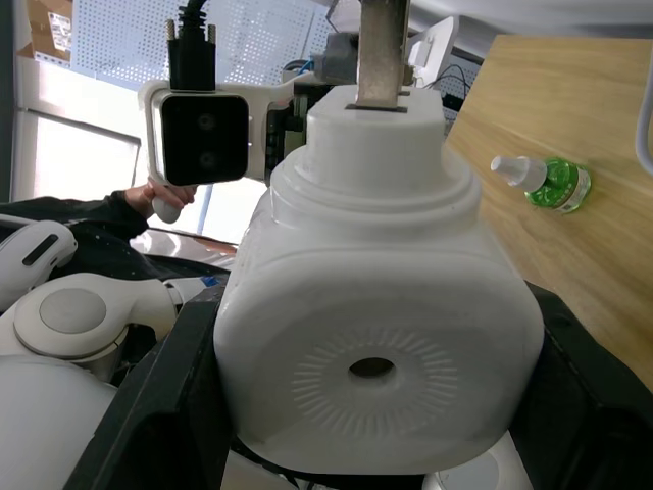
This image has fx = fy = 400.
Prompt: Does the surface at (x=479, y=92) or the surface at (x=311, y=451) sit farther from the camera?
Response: surface at (x=479, y=92)

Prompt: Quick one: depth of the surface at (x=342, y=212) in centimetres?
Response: 6.3

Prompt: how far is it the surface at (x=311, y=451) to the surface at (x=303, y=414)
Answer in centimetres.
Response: 1.2

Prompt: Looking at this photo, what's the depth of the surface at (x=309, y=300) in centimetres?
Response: 6.1

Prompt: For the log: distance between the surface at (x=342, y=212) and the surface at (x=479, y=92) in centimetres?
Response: 59.7

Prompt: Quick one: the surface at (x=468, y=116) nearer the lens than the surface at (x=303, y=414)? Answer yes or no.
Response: No

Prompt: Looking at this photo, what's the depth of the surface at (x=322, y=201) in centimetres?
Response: 6.5

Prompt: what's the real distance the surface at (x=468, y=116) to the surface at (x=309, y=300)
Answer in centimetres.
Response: 60.0

